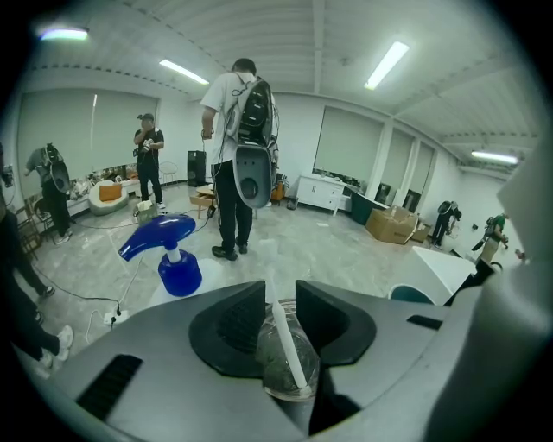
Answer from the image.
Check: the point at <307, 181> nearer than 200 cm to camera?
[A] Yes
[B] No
[B]
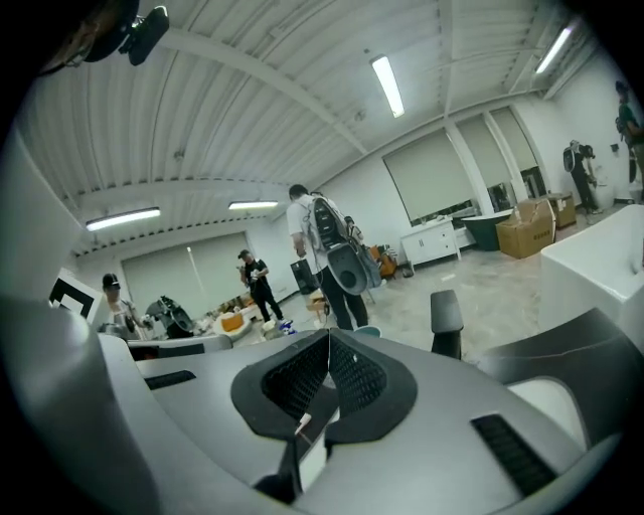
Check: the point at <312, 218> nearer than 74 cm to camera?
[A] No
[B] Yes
[A]
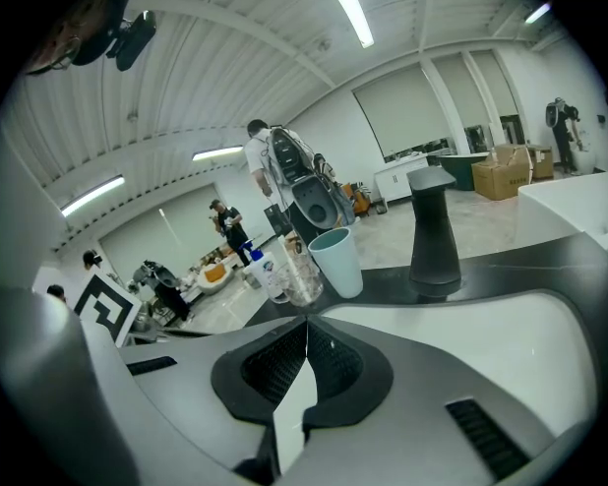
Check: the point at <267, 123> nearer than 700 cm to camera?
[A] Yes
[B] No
[A]
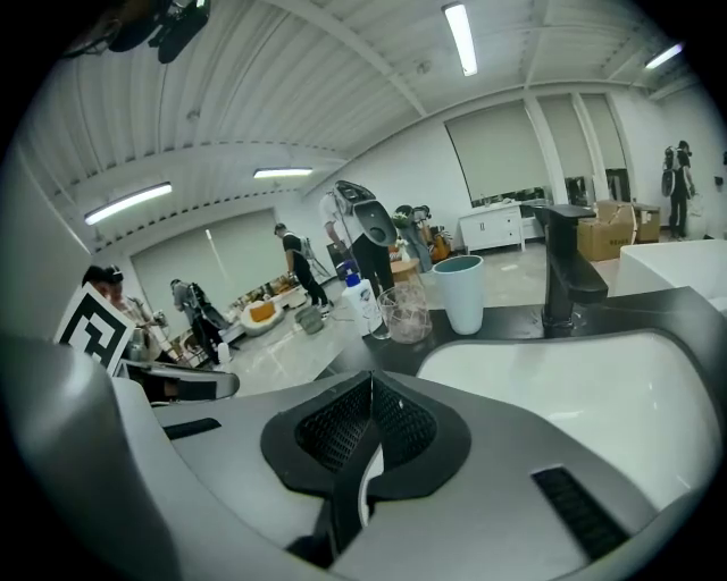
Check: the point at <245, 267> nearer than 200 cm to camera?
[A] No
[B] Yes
[A]
